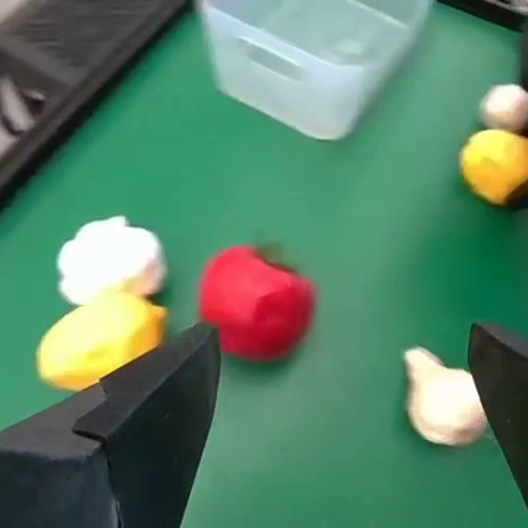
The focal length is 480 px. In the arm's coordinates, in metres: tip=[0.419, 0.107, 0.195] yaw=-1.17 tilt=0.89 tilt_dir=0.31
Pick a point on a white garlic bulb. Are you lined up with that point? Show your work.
White garlic bulb: pixel (443, 402)
Where the gripper would land if lowered vertically: (284, 472)
Offset right in the image ~ 0.085 m
Offset up in the image ~ 0.032 m
Image right, in the arm's axes = (cos(yaw), sin(yaw)) = (cos(-1.17), sin(-1.17)) = (0.390, -0.921)
Image up, in the arm's axes = (-sin(yaw), cos(yaw)) = (0.921, 0.390)
Move = offset right * image right + offset up * image up = 0.085 * (0.390, -0.921) + 0.032 * (0.921, 0.390) = (0.063, -0.066) m
New position = tip + move = (0.419, 0.107) + (0.063, -0.066) = (0.482, 0.041) m
Distance to move = sqrt(0.063**2 + (-0.066)**2) = 0.091 m
Lined up (within 0.02 m)? 0.091 >= 0.02, so no
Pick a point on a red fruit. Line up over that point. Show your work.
Red fruit: pixel (255, 295)
Where the gripper would land if lowered vertically: (284, 472)
Offset right in the image ~ -0.022 m
Offset up in the image ~ 0.079 m
Image right, in the arm's axes = (cos(yaw), sin(yaw)) = (cos(-1.17), sin(-1.17)) = (0.390, -0.921)
Image up, in the arm's axes = (-sin(yaw), cos(yaw)) = (0.921, 0.390)
Move = offset right * image right + offset up * image up = -0.022 * (0.390, -0.921) + 0.079 * (0.921, 0.390) = (0.064, 0.051) m
New position = tip + move = (0.419, 0.107) + (0.064, 0.051) = (0.483, 0.158) m
Distance to move = sqrt(0.064**2 + 0.051**2) = 0.082 m
Lined up already (within 0.02 m)? 0.082 >= 0.02, so no
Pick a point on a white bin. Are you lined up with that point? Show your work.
White bin: pixel (267, 41)
Where the gripper would land if lowered vertically: (284, 472)
Offset right in the image ~ -0.024 m
Offset up in the image ~ 0.261 m
Image right, in the arm's axes = (cos(yaw), sin(yaw)) = (cos(-1.17), sin(-1.17)) = (0.390, -0.921)
Image up, in the arm's axes = (-sin(yaw), cos(yaw)) = (0.921, 0.390)
Move = offset right * image right + offset up * image up = -0.024 * (0.390, -0.921) + 0.261 * (0.921, 0.390) = (0.231, 0.124) m
New position = tip + move = (0.419, 0.107) + (0.231, 0.124) = (0.650, 0.231) m
Distance to move = sqrt(0.231**2 + 0.124**2) = 0.262 m
Lined up (within 0.02 m)? 0.262 >= 0.02, so no
